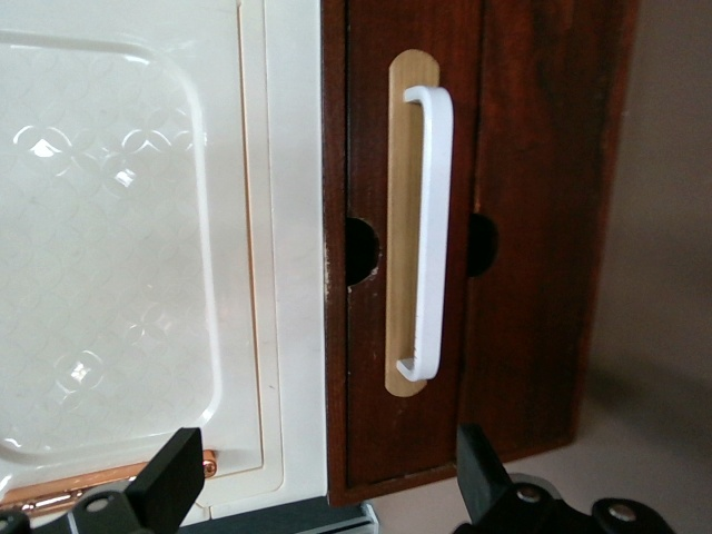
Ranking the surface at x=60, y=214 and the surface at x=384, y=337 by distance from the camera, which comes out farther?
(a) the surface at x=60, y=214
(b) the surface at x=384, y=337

(b)

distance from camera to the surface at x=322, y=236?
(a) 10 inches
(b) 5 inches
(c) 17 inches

(a)

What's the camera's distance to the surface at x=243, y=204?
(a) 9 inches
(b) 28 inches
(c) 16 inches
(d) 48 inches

(a)

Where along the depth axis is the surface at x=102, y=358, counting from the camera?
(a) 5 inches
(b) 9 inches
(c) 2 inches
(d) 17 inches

(b)

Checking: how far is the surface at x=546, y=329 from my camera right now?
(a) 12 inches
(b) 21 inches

(a)

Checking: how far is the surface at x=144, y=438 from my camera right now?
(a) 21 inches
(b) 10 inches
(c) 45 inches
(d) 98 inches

(b)

